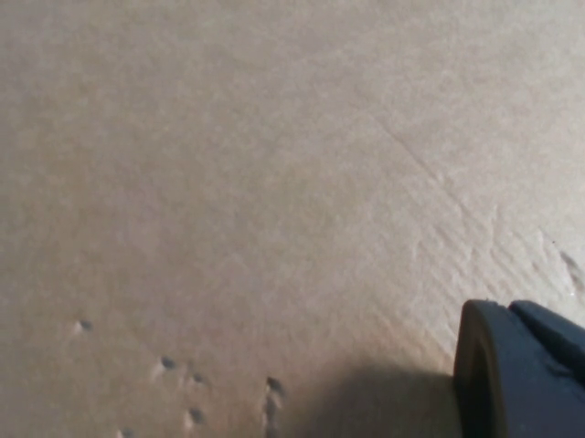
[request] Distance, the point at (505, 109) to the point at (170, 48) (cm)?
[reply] 9.6 centimeters
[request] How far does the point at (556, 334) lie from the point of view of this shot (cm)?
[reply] 9.8 centimeters
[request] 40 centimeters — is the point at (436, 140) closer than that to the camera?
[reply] yep
